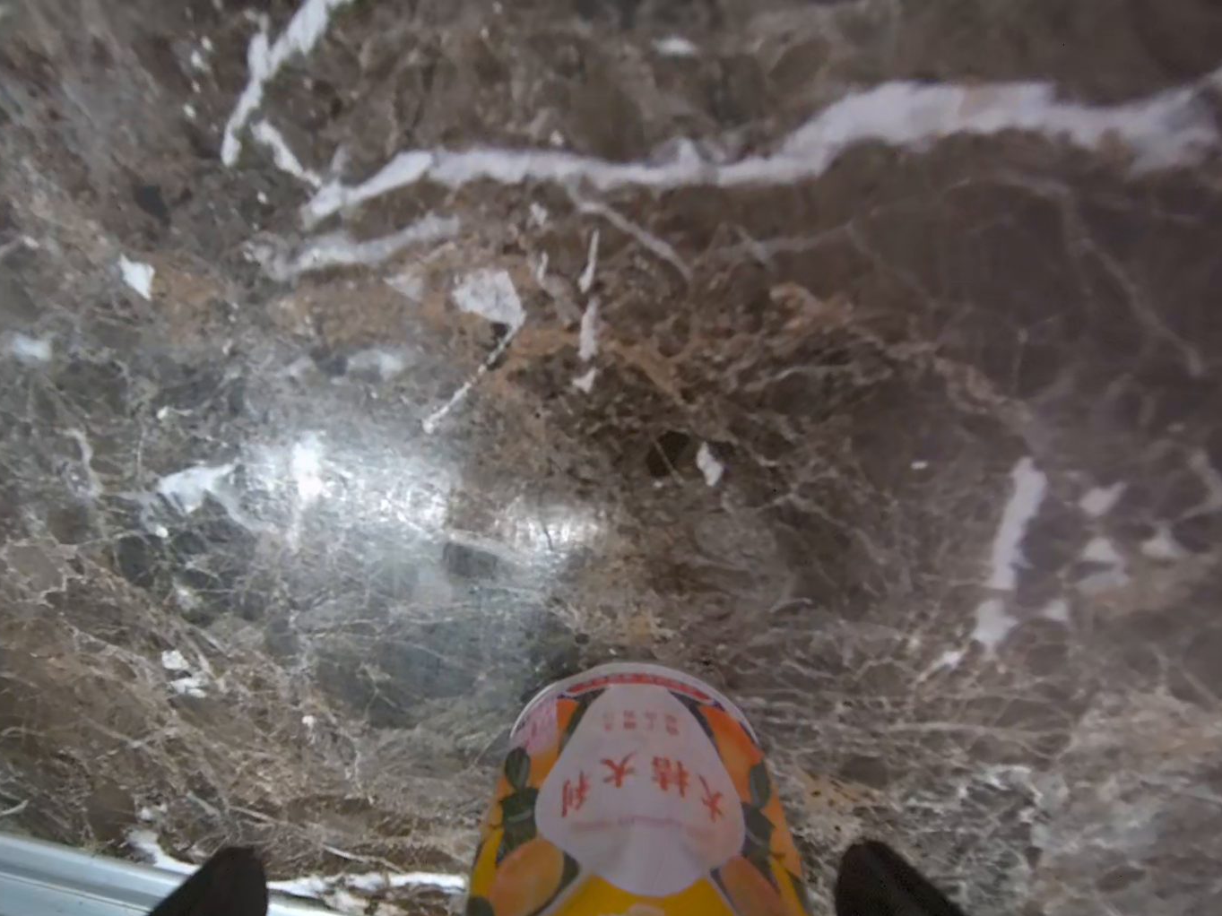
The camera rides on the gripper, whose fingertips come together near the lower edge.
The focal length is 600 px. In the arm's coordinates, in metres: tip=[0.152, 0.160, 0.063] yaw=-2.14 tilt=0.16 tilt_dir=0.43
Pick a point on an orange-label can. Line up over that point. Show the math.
Orange-label can: pixel (636, 826)
Spot straight below the gripper: (547, 882)
Error right in the image ≈ 0.014 m
Error up in the image ≈ 0.004 m
Image right, in the arm's axes = (cos(yaw), sin(yaw)) = (cos(-2.14), sin(-2.14)) = (-0.539, -0.842)
Image up, in the arm's axes = (-sin(yaw), cos(yaw)) = (0.842, -0.539)
Move = error right × image right + error up × image up = 0.014 × (-0.539, -0.842) + 0.004 × (0.842, -0.539) = (-0.004, -0.014) m
Goal = tip + move = (0.152, 0.160) + (-0.004, -0.014) = (0.148, 0.146) m
Length of the move = √((-0.004)² + (-0.014)²) = 0.015 m
Already lined up (within 0.02 m)? 0.015 < 0.02, so yes
